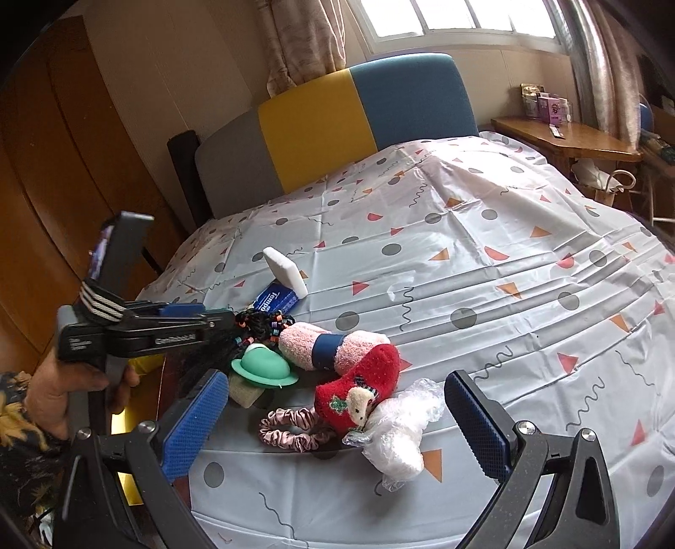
the pink scrunchie at x=289, y=431 vs the patterned bed cover at x=485, y=262 closest	pink scrunchie
farther from camera (the red plush slipper at x=361, y=391 vs the spot at x=276, y=370)	spot at x=276, y=370
camera proximity the spot at x=517, y=464 vs the spot at x=408, y=303	spot at x=517, y=464
the spot at x=489, y=171 depth (from camera) (meters)	0.392
